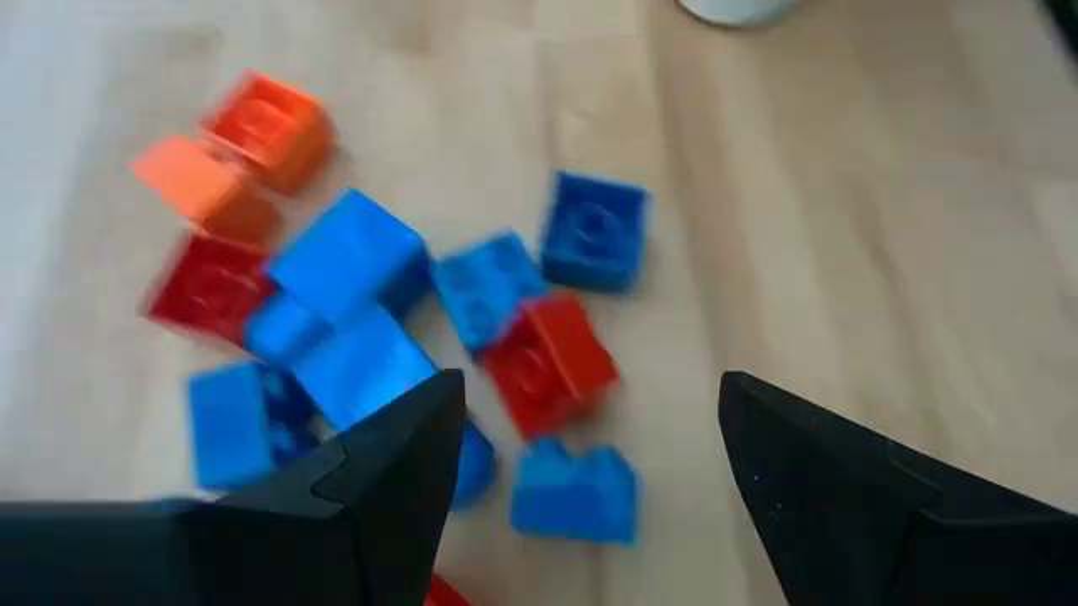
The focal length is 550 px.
The scene depth at the blue block near (593, 241) is 18 centimetres.
The blue block near (593, 241) has a width of 3 centimetres.
